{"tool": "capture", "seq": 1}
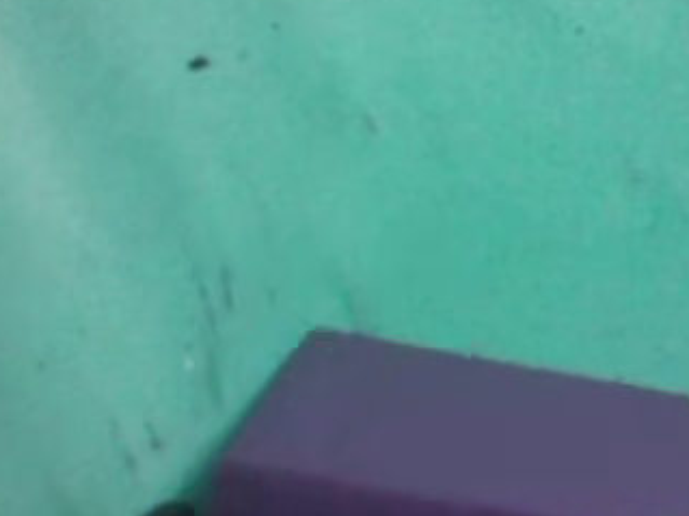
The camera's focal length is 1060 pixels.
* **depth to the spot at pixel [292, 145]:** 0.16 m
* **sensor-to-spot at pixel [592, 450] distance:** 0.12 m
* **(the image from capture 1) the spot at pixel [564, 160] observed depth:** 0.15 m
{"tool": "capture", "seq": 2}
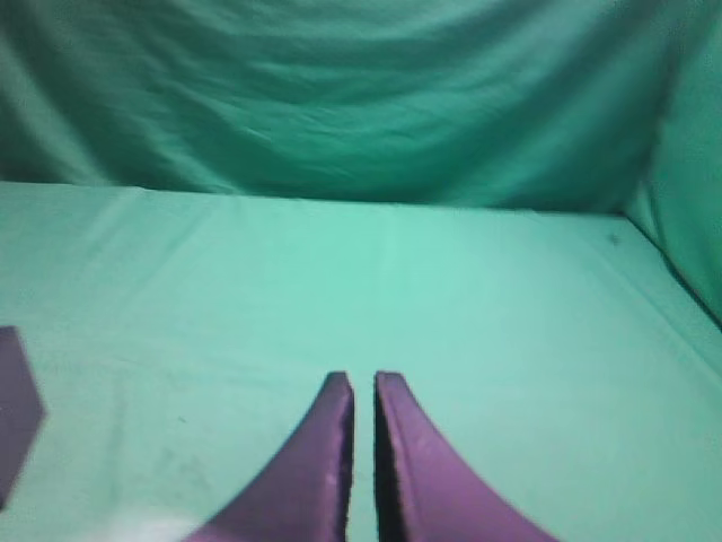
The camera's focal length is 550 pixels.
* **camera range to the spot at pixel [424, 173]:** 0.69 m
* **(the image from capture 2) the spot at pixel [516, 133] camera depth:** 0.65 m
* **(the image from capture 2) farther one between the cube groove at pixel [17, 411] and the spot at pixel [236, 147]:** the spot at pixel [236, 147]
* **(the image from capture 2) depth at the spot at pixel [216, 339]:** 0.47 m
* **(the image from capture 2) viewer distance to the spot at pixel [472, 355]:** 0.45 m
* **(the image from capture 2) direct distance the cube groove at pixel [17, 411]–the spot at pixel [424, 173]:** 0.49 m
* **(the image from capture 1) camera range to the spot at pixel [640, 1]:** 0.15 m
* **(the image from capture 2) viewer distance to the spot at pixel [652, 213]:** 0.62 m
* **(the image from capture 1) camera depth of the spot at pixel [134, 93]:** 0.16 m
